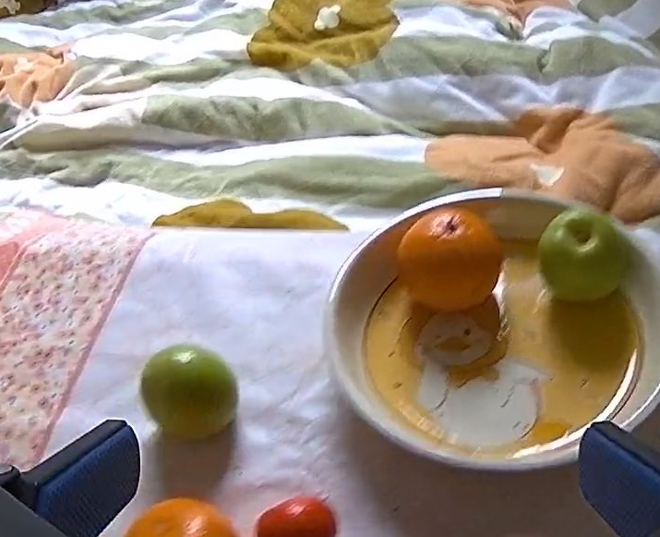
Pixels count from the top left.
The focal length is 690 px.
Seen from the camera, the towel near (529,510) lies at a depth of 12.4 in.
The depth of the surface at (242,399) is 15.5 in.
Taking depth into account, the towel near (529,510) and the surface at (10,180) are 36.4 in apart.
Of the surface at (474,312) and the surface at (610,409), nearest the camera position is the surface at (610,409).
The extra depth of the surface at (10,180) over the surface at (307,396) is 23.2 in.
